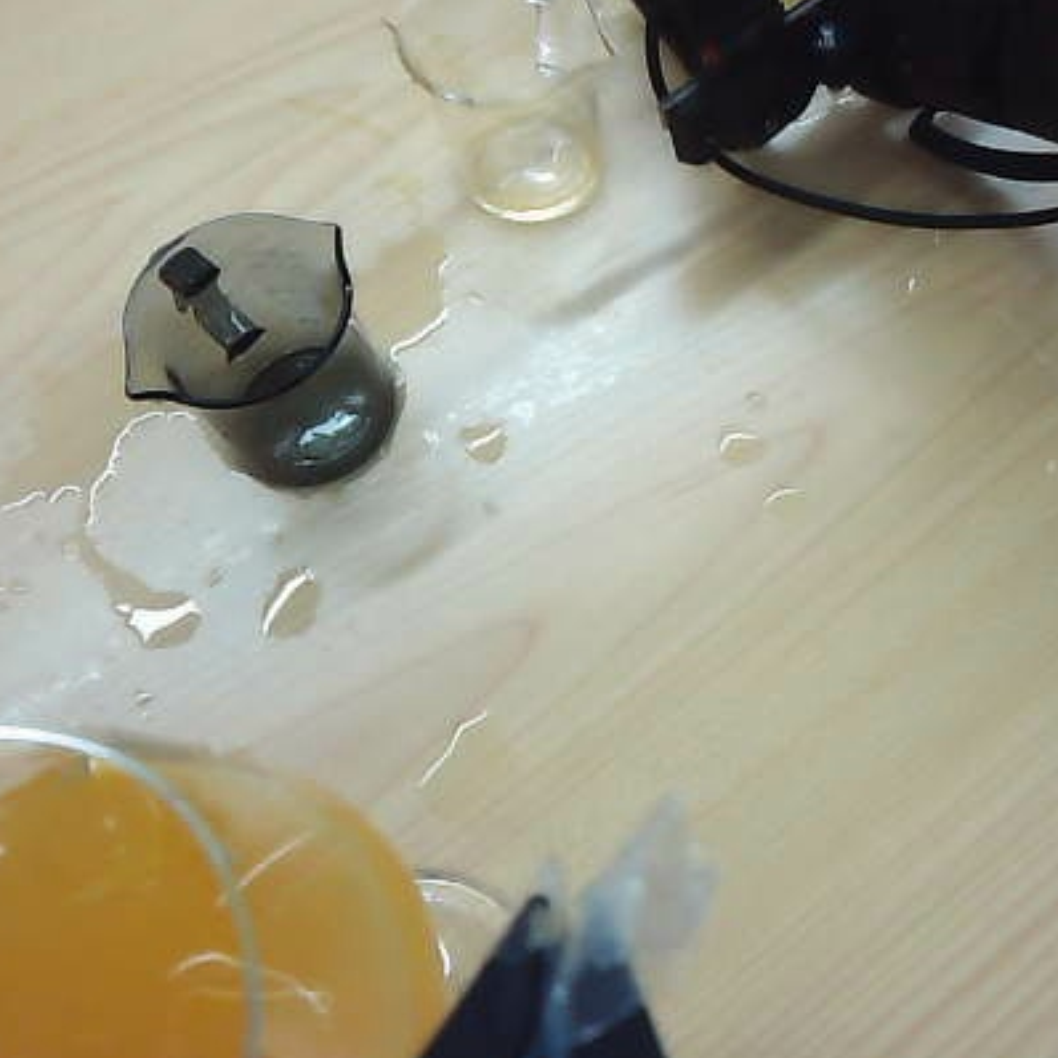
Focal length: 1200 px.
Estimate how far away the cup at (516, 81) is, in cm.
43.2
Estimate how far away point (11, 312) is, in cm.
38.9
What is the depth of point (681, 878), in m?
0.310
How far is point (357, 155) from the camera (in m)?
0.412
